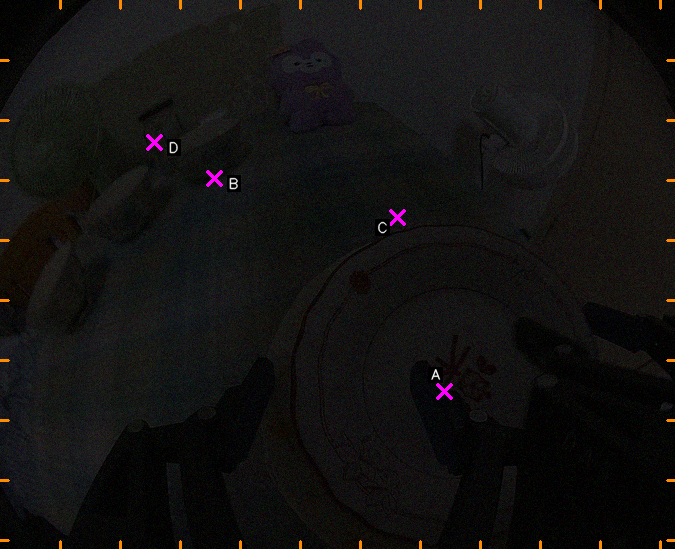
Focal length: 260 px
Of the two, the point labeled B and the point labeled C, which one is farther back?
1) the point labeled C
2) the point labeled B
2
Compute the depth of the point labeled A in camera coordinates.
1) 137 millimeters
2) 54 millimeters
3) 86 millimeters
3
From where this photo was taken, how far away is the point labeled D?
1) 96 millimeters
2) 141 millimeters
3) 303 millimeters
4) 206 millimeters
3
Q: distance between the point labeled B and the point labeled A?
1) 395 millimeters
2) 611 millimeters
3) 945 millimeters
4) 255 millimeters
1
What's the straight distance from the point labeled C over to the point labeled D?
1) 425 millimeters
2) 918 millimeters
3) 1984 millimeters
1
